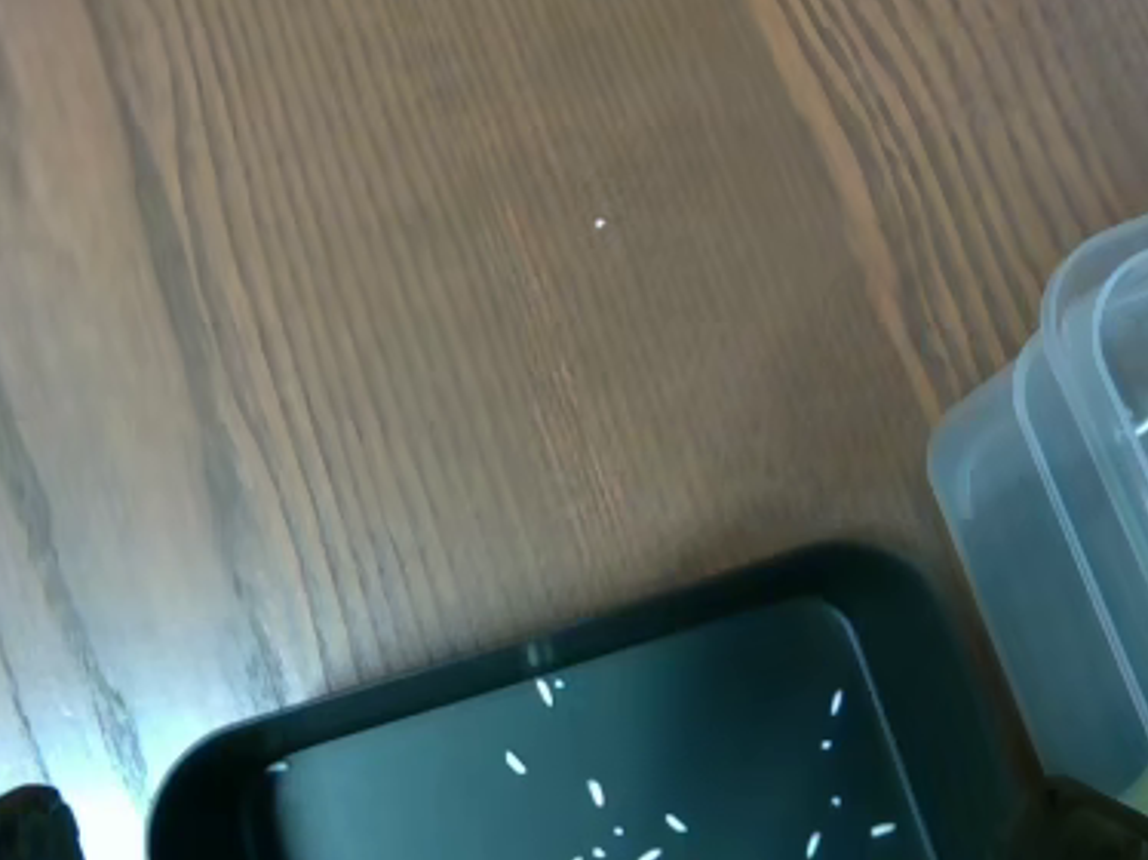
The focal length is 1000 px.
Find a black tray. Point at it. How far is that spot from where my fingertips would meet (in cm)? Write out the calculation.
Where the fingertips would meet: at (525, 839), depth ≈ 9.5 cm
Black tray: at (354, 806), depth ≈ 25.7 cm
Forward = object depth − fingertip depth = 25.7 − 9.5 = 16.2 cm
Right of the fingertips ≈ -4.6 cm
Down from the fingertips ≈ 4.9 cm
Total distance = √(forward² + right² + down²) = √(16.2² + (-4.6)² + 4.9²) = 17.5 cm
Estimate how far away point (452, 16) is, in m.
0.301
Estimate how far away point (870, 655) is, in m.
0.262
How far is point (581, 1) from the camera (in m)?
0.301
